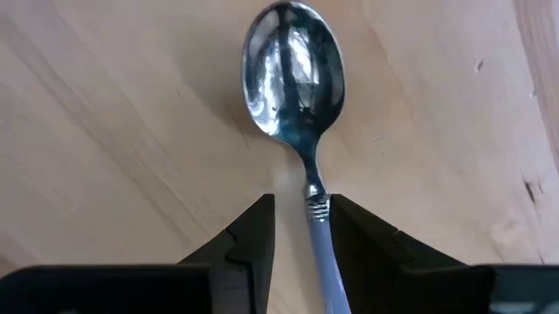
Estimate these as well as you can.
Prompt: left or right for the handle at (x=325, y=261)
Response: right

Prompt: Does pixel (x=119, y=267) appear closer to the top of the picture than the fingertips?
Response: No

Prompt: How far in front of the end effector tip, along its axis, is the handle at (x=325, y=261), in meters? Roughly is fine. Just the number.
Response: 0.01

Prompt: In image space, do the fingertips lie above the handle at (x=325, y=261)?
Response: Yes

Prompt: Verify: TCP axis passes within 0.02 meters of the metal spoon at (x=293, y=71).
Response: No

